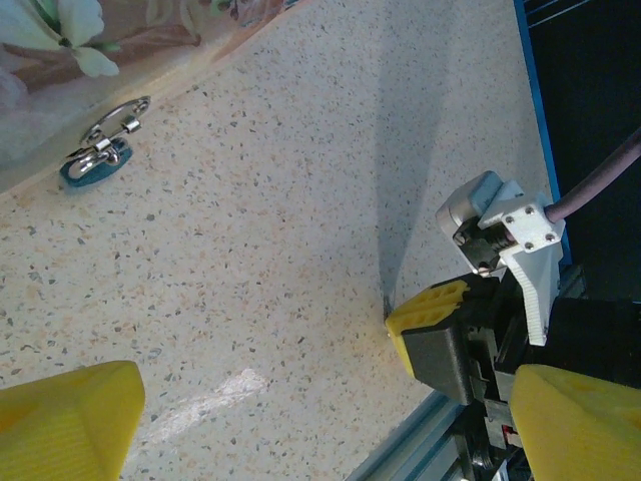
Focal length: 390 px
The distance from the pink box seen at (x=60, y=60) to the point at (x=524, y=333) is 21 cm.
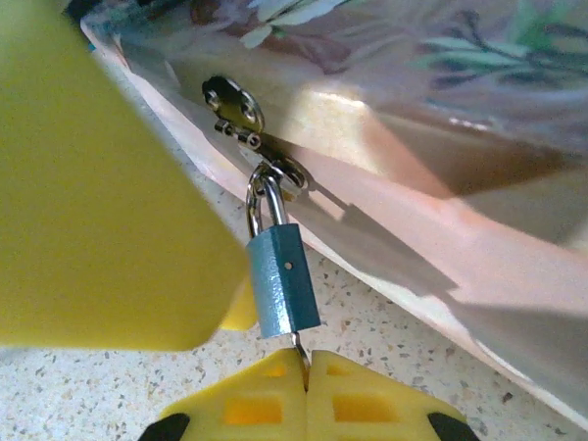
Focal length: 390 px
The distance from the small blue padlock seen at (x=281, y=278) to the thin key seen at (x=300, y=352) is 2 cm.
